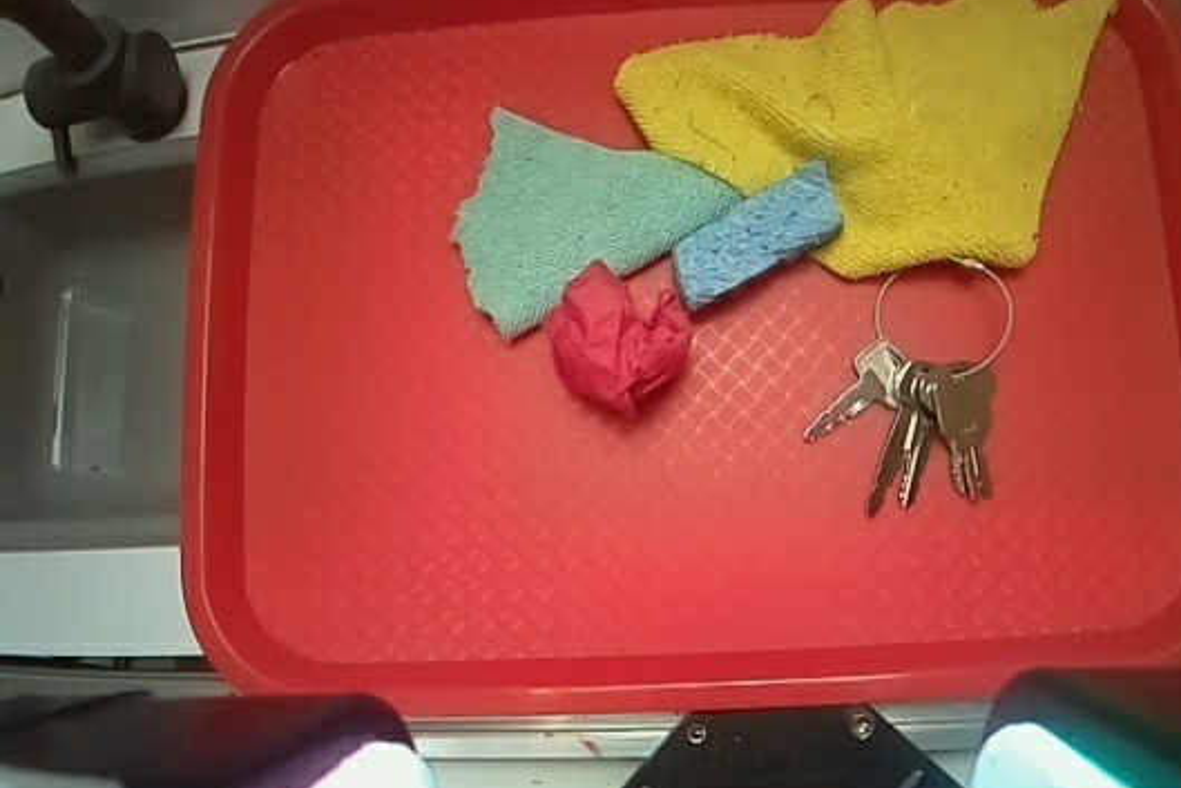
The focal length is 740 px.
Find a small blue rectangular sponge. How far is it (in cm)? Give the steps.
Location: (762, 233)
Opposite edges: (677, 281), (833, 194)
Apparent size = √((833 − 677)² + (281 − 194)²) = 179 px
Physical size ≈ 6.5 cm
Depth = focal length × physical size ÷ apparent size = 740 × 6.5 ÷ 179 = 26.9 cm
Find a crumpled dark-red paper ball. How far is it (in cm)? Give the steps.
Location: (619, 338)
Opposite edges: (548, 317), (685, 366)
Apparent size = √((685 − 548)² + (366 − 317)²) = 145 px
Physical size ≈ 5.2 cm
Depth = focal length × physical size ÷ apparent size = 740 × 5.2 ÷ 145 = 26.5 cm
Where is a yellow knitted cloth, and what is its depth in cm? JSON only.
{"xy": [905, 121], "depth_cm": 26.5}
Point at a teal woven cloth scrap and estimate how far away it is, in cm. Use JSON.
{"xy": [577, 215], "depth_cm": 28.4}
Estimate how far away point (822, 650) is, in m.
0.272
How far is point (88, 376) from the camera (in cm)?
30.7
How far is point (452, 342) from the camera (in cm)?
29.1
